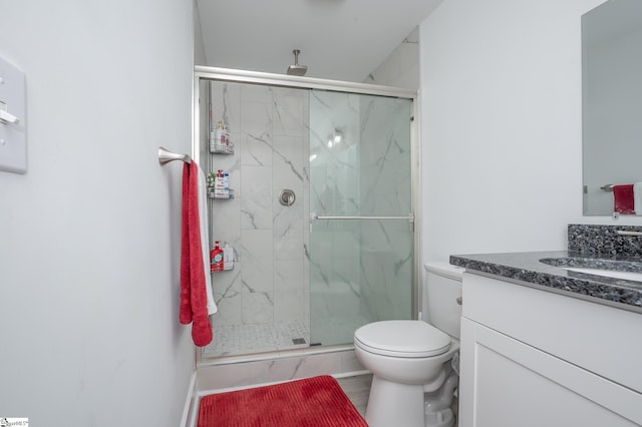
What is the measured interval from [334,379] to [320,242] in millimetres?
892

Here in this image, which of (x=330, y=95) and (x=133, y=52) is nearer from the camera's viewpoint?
(x=133, y=52)

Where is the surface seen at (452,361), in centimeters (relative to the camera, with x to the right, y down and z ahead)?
(64, 72, 148)

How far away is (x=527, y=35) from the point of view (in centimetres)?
139

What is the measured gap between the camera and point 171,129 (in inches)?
48.2

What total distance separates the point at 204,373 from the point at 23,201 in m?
1.81

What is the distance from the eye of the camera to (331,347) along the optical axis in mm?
2111

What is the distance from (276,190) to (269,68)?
1.16 m

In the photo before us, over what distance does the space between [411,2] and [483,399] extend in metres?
2.22

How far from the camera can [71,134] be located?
1.59 ft

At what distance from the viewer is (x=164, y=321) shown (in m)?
1.03

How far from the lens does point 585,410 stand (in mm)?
646

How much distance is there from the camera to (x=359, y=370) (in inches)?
82.6

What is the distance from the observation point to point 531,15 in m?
1.37

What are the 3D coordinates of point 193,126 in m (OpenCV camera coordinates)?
(-0.78, -0.53, 1.86)

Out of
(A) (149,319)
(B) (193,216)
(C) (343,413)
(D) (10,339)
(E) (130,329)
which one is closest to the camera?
(D) (10,339)

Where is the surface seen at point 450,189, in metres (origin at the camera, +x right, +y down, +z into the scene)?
(0.81, -0.15, 1.92)

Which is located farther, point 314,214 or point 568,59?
point 314,214

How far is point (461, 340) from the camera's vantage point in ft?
3.32

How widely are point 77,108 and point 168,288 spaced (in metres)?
0.76

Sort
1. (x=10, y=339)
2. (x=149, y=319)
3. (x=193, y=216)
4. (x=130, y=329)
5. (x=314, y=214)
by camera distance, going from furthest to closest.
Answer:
1. (x=314, y=214)
2. (x=193, y=216)
3. (x=149, y=319)
4. (x=130, y=329)
5. (x=10, y=339)

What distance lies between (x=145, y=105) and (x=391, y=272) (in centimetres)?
187

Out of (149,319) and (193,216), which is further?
(193,216)
